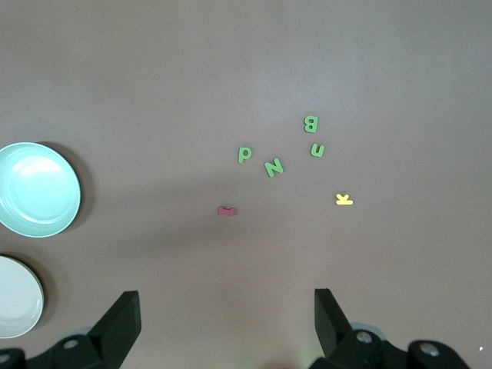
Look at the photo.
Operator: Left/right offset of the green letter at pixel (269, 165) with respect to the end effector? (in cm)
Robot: right: 5.6 cm
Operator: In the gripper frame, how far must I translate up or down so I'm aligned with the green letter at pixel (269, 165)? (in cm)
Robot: up: 5.1 cm
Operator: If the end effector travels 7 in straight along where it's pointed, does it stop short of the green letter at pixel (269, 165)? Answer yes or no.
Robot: yes
